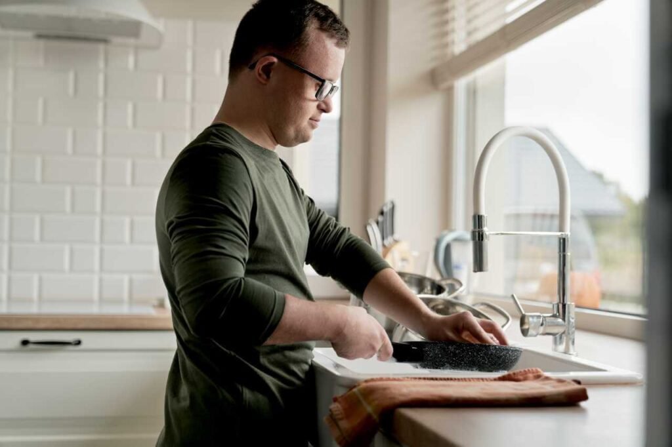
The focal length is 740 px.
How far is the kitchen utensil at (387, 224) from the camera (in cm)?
224.2
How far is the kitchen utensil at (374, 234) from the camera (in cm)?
200.2
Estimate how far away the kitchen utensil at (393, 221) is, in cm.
226.4
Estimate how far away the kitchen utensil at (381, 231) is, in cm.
224.6
